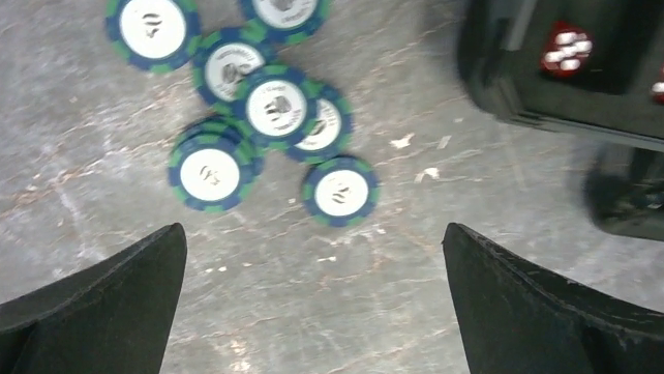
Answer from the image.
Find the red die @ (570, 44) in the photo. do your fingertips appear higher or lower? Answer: Lower
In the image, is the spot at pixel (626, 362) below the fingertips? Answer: Yes
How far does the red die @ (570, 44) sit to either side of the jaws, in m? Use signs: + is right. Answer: 0.098
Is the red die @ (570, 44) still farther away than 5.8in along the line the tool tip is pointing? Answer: No
